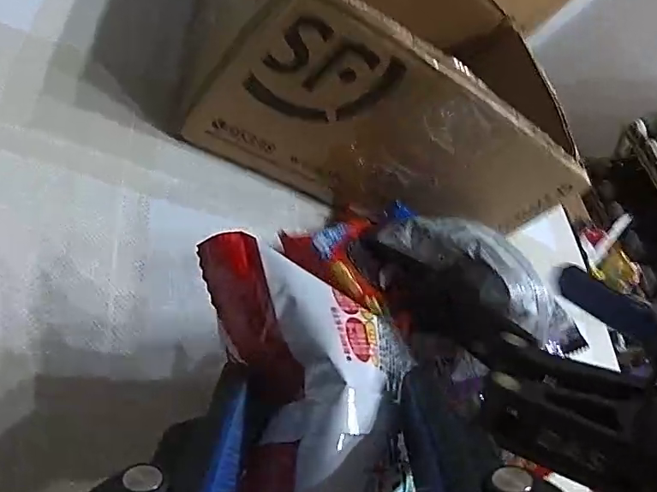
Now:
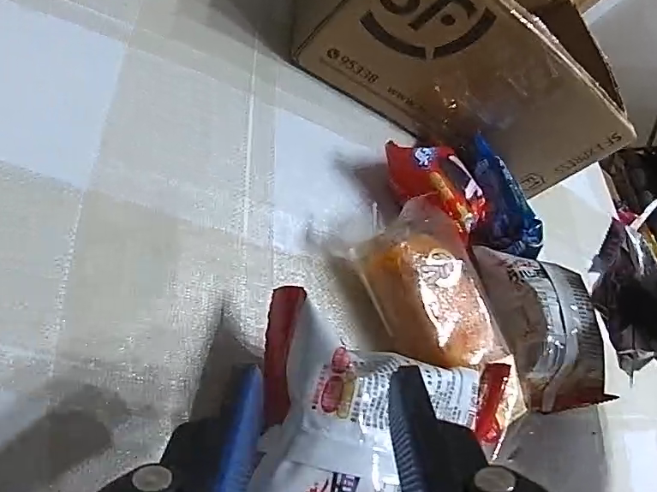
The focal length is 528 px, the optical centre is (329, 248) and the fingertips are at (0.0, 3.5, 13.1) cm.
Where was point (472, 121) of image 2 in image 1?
[393, 186]
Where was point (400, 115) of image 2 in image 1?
[310, 185]
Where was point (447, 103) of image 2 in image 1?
[364, 165]
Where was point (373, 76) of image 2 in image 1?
[269, 146]
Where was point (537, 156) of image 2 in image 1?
[478, 214]
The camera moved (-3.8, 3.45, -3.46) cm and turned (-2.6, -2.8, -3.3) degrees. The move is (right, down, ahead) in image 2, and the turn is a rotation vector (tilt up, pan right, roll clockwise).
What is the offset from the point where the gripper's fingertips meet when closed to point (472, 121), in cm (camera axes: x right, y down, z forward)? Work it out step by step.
Match in image 1: (393, 186)
Lens distortion: too large to triangulate
Depth ≈ 31.0 cm
Right of the camera ≈ 8.8 cm
Down from the camera ≈ -7.8 cm
From the fingertips = (right, down, depth) - fingertips = (8.8, -7.8, 31.0) - (0.0, 3.5, 13.1) = (8.8, -11.3, 17.9) cm
If I closed now, would that point be between the fingertips? no
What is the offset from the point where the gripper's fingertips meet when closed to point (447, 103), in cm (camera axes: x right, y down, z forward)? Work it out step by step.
Match in image 1: (364, 165)
Lens distortion: too large to triangulate
Depth ≈ 29.9 cm
Right of the camera ≈ 7.0 cm
Down from the camera ≈ -8.6 cm
From the fingertips = (right, down, depth) - fingertips = (7.0, -8.6, 29.9) - (0.0, 3.5, 13.1) = (7.0, -12.1, 16.8) cm
If I closed now, would that point be between the fingertips? no
